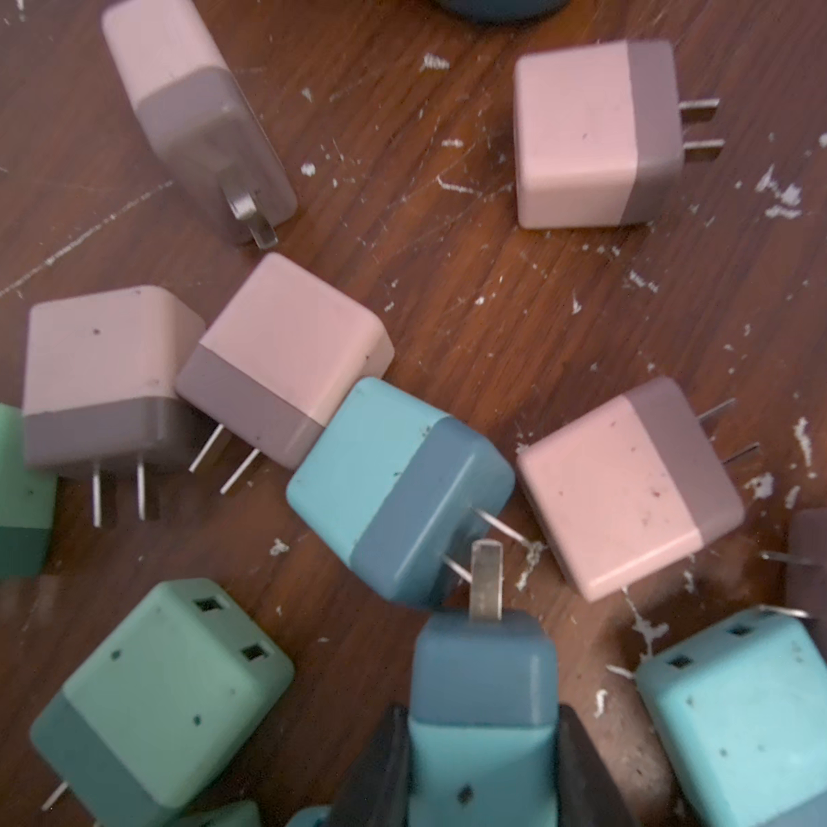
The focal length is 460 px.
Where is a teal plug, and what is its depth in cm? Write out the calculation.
Pixel: (152, 716)
Edge pixels: (88, 657), (215, 776)
Apparent size = √((215 - 88)² + (776 - 657)²) = 174 px
True size ≈ 4.1 cm
Depth = focal length · true size / apparent size = 460 · 4.1 / 174 = 10.8 cm
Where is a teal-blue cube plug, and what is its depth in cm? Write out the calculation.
Pixel: (396, 477)
Edge pixels: (349, 567), (450, 416)
Apparent size = √((450 - 349)² + (567 - 416)²) = 182 px
True size ≈ 4.3 cm
Depth = focal length · true size / apparent size = 460 · 4.3 / 182 = 10.9 cm
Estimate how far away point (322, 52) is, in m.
0.164
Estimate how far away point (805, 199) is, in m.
0.152
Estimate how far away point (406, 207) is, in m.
0.155
